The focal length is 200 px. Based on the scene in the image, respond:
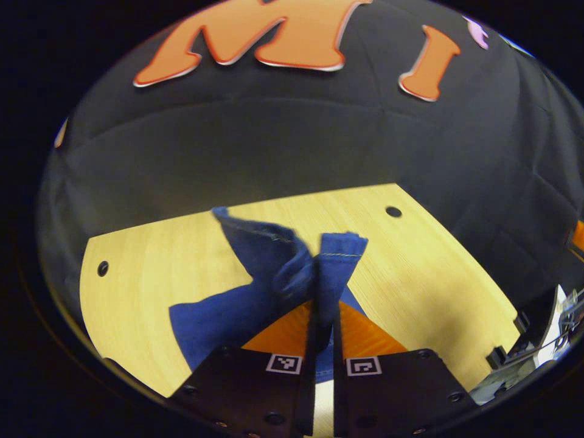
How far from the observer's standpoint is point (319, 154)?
46.6 cm

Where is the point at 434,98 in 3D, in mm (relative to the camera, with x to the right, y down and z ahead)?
(357, -388, 323)

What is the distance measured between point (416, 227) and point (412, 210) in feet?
0.317

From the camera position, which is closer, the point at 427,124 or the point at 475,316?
the point at 475,316

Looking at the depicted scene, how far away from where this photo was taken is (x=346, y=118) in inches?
14.93

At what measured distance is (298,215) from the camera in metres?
0.538

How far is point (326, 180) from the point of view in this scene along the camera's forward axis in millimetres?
562

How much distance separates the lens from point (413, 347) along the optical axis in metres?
0.250

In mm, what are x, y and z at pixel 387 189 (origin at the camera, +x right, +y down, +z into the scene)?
(348, -128, 652)

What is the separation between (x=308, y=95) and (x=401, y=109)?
25.3cm

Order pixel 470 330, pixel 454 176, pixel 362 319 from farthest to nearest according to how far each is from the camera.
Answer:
pixel 454 176
pixel 470 330
pixel 362 319

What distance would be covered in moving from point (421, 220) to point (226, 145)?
620 mm

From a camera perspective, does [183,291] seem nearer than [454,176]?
Yes

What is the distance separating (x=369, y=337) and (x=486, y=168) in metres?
0.885

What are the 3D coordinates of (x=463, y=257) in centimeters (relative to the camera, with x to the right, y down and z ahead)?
(52.1, 13.4, 41.6)

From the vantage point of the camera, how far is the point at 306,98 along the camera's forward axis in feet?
1.041

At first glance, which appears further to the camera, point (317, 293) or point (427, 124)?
point (427, 124)

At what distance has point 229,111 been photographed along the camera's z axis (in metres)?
0.308

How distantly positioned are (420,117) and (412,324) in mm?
610

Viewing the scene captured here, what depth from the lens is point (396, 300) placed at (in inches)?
13.43

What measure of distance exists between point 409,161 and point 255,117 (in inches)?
20.71

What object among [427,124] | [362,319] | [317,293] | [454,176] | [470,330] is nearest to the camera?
[362,319]

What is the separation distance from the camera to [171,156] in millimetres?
345
